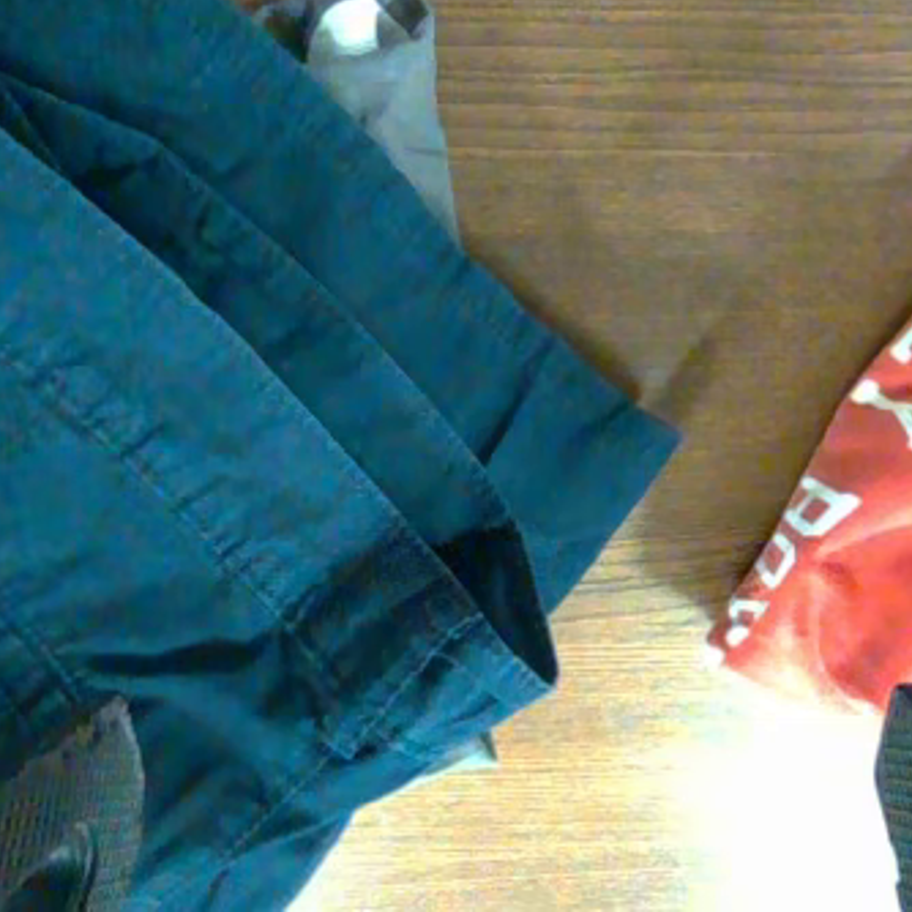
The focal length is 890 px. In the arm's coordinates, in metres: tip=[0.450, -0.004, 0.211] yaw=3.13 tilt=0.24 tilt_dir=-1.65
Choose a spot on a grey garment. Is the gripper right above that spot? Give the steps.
Grey garment: at (369, 53)
Going straight down, the gripper lands at: (501, 409)
Offset right in the image ≈ -0.039 m
Offset up in the image ≈ 0.104 m
Image right, in the arm's axes = (cos(yaw), sin(yaw)) = (cos(3.13), sin(3.13)) = (-1.000, 0.012)
Image up, in the arm's axes = (-sin(yaw), cos(yaw)) = (-0.012, -1.000)
Move = offset right × image right + offset up × image up = -0.039 × (-1.000, 0.012) + 0.104 × (-0.012, -1.000) = (0.038, -0.104) m
New position = tip + move = (0.450, -0.004) + (0.038, -0.104) = (0.488, -0.108) m
Length of the move = √(0.038² + (-0.104)²) = 0.111 m
Lined up (within 0.02 m)? 0.111 ≥ 0.02, so no
